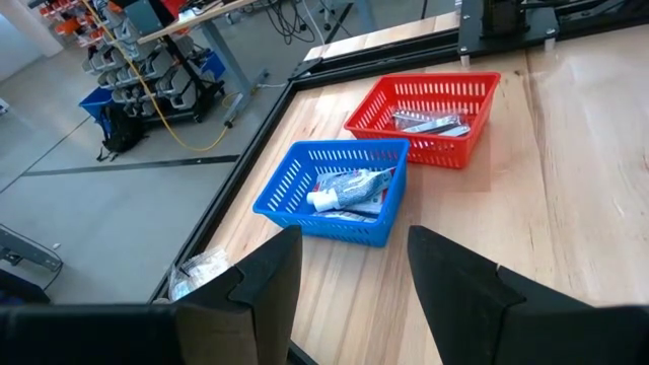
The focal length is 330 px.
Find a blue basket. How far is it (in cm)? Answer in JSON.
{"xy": [314, 157], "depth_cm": 41.9}
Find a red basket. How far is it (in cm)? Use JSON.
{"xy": [458, 92], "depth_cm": 40.1}
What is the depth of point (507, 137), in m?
0.369
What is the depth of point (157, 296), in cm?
38.4
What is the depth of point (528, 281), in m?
0.067
